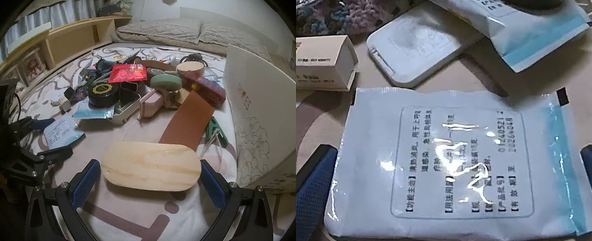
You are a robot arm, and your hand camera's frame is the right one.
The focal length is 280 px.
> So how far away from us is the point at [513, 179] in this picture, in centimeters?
10.2 cm.
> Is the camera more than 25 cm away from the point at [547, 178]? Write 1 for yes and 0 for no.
0
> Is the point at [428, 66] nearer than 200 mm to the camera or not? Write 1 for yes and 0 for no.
1
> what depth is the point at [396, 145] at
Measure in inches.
4.4 in.
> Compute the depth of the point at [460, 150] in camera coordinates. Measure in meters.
0.109 m.
